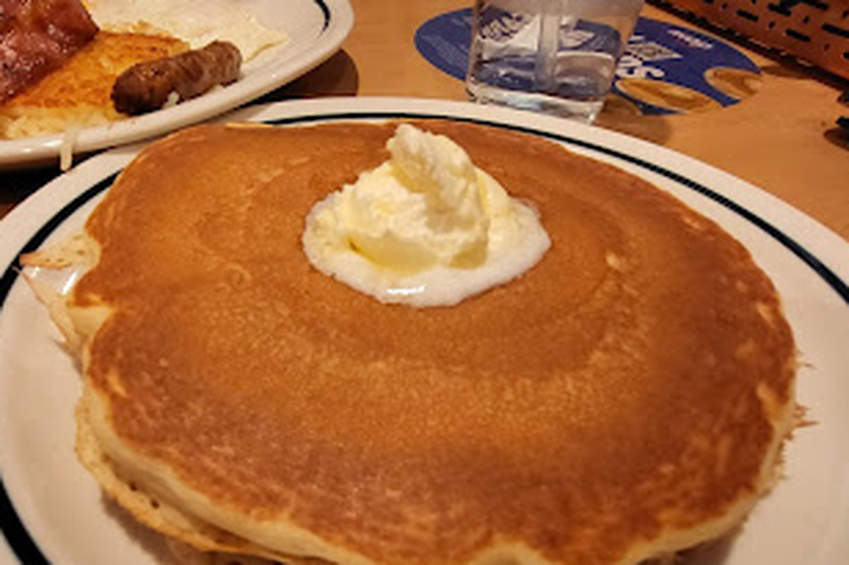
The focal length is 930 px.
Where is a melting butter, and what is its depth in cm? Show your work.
Pixel: (423, 227)
Opposite edges: (307, 224), (547, 232)
Apparent size = √((547 − 307)² + (232 − 224)²) = 240 px
Actual size ≈ 5.8 cm
Depth = focal length × actual size ÷ apparent size = 930 × 5.8 ÷ 240 = 22.5 cm
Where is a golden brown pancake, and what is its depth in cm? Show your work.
Pixel: (423, 392)
Opposite edges: (70, 332), (792, 420)
Apparent size = √((792 − 70)² + (420 − 332)²) = 727 px
Actual size ≈ 15.8 cm
Depth = focal length × actual size ÷ apparent size = 930 × 15.8 ÷ 727 = 20.2 cm
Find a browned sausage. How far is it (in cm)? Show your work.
Pixel: (175, 78)
Opposite edges: (114, 97), (241, 56)
Apparent size = √((241 − 114)² + (97 − 56)²) = 133 px
Actual size ≈ 4.6 cm
Depth = focal length × actual size ÷ apparent size = 930 × 4.6 ÷ 133 = 32.2 cm
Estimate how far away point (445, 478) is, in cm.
18.6
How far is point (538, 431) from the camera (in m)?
0.193
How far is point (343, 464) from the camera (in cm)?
18.8
